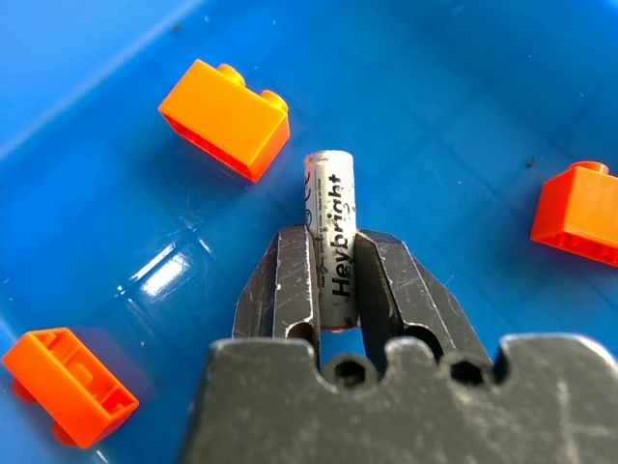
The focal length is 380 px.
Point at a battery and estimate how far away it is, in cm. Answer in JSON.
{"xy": [331, 233], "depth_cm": 9.9}
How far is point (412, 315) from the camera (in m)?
0.067
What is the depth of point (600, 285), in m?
0.113
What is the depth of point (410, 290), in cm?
7.3
